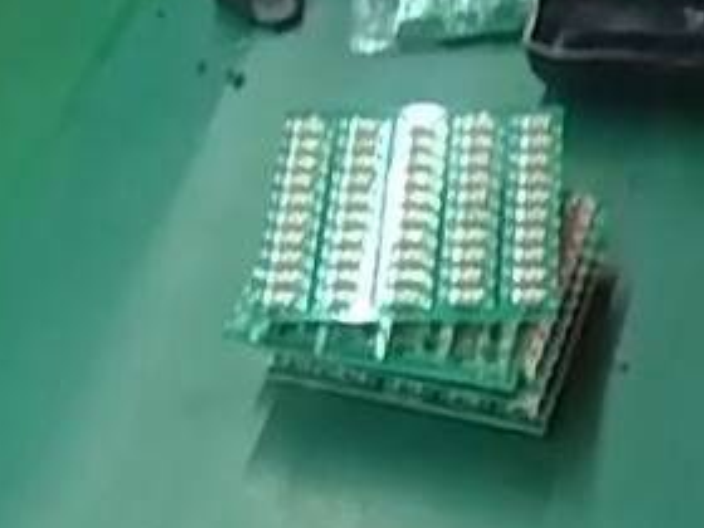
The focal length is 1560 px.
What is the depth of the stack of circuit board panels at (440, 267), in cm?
48.0
